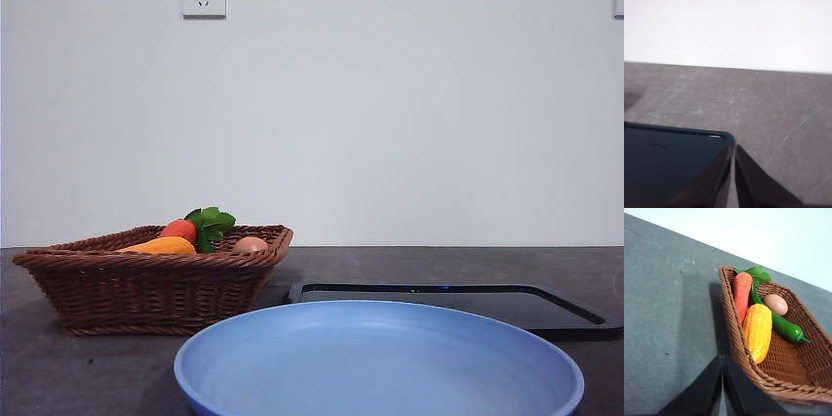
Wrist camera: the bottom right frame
[request] is the gripper right of the egg @ column 775, row 304
[reply] nope
[request] For alignment with the green pepper @ column 782, row 326, would you move the gripper left or right?
[reply] right
[request] How far do I need to slide sideways to line up with the corn @ column 757, row 331 (metres)?
[reply] 0.05 meters to the right
